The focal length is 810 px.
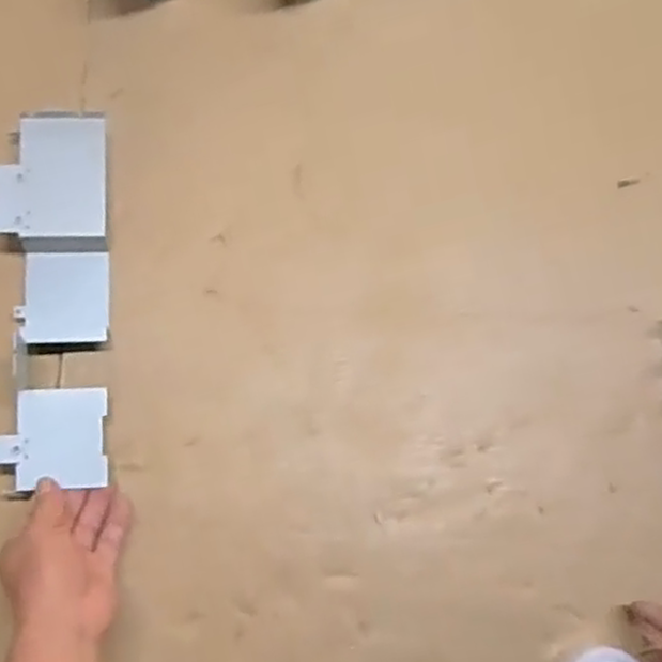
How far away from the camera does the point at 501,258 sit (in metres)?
0.737

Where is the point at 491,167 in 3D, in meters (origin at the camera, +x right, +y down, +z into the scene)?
(0.145, -0.149, 0.768)

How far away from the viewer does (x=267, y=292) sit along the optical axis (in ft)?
2.334

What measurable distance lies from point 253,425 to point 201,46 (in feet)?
1.148

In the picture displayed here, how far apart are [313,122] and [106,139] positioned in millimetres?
189

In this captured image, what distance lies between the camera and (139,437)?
668 mm

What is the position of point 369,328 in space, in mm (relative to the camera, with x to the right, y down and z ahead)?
(32, -1, 709)

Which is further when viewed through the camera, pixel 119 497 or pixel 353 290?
pixel 353 290

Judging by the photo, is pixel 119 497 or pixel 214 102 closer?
pixel 119 497

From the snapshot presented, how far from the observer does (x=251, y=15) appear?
2.503ft

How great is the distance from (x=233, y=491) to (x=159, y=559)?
0.082 meters

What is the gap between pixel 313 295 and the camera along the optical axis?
715mm

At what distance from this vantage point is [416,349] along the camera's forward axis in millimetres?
703

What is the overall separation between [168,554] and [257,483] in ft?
0.307

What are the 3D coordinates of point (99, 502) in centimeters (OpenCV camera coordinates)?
(-18.5, 13.7, 62.8)

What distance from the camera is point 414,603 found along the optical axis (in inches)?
25.89

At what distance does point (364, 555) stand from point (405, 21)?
50.0 centimetres

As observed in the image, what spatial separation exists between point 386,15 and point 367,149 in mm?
144

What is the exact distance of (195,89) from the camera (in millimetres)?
736

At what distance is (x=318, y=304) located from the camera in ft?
2.340
